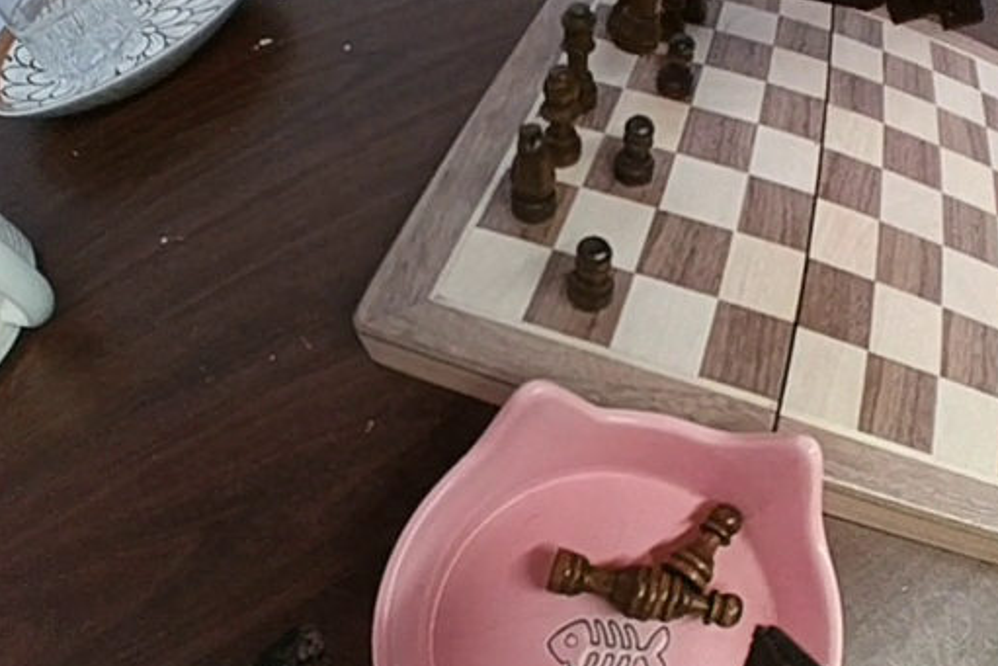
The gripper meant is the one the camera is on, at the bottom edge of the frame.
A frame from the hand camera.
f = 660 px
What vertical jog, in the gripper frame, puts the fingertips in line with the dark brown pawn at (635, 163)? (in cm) up: 4.3 cm
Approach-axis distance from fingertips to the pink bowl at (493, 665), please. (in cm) 5.6 cm
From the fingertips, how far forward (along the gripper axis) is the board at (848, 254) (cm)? 15.5 cm
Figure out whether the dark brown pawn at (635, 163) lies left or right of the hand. right
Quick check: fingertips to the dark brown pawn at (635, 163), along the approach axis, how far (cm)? 17.7 cm
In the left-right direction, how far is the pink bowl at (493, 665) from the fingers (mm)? left: 13 mm
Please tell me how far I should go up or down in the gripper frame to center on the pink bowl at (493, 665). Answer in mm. down: 78 mm
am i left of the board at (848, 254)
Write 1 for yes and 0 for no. 1
